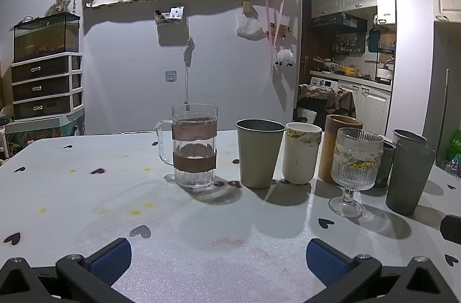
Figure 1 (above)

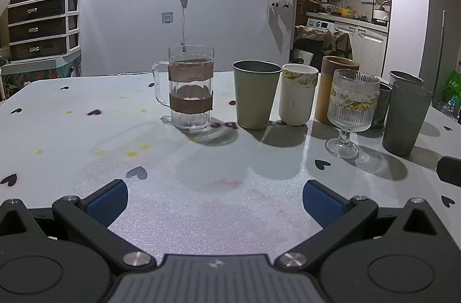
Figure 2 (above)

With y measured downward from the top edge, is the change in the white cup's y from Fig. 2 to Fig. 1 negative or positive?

positive

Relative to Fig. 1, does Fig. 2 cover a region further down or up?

down

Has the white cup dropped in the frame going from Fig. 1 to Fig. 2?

no

